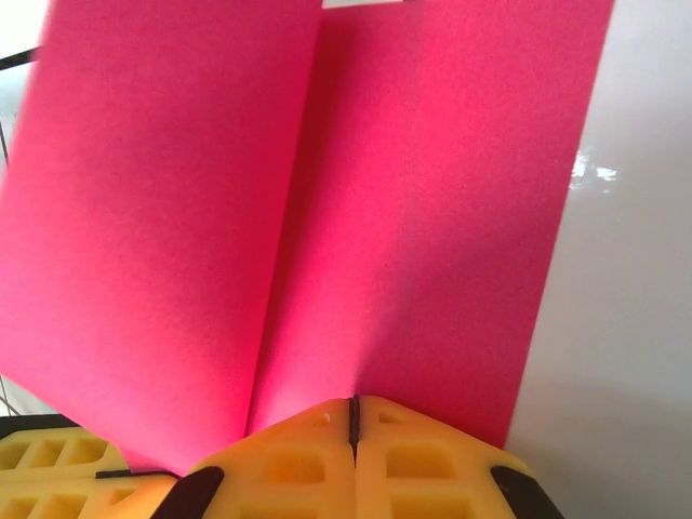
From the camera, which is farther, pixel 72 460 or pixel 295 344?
pixel 72 460

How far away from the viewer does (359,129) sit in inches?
3.04

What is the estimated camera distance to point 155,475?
4.90 inches

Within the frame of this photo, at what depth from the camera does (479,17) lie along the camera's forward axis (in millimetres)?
63

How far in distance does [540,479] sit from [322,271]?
0.055 metres

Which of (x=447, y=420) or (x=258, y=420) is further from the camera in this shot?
(x=258, y=420)

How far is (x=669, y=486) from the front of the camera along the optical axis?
0.204ft

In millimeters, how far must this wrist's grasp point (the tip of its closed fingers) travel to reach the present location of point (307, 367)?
16

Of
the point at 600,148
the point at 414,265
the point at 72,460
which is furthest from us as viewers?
the point at 72,460

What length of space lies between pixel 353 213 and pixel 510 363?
39 millimetres

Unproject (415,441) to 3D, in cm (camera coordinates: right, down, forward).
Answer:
(1.2, 2.9, 7.0)

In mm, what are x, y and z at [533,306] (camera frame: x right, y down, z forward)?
(29, 7, 66)

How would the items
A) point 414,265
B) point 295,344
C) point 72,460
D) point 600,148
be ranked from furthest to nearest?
point 72,460 > point 295,344 > point 414,265 > point 600,148

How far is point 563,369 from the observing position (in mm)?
67

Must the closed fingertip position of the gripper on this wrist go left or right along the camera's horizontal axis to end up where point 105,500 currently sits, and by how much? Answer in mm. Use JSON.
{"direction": "left", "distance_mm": 69}

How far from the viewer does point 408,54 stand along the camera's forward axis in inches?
2.74

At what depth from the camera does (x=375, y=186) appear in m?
0.078

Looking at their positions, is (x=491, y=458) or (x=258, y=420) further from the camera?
(x=258, y=420)

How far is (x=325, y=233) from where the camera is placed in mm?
86

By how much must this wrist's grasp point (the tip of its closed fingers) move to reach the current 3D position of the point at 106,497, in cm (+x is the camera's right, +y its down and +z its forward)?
(-6.9, 3.1, 2.6)

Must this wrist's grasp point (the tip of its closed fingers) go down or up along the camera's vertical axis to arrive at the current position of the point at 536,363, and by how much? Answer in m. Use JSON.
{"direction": "up", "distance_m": 0.018}

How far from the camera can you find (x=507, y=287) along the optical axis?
6.8cm

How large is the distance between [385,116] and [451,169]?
0.050 feet

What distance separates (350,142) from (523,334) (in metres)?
0.045

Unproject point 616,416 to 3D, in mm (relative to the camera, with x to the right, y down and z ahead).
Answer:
(41, 23, 64)
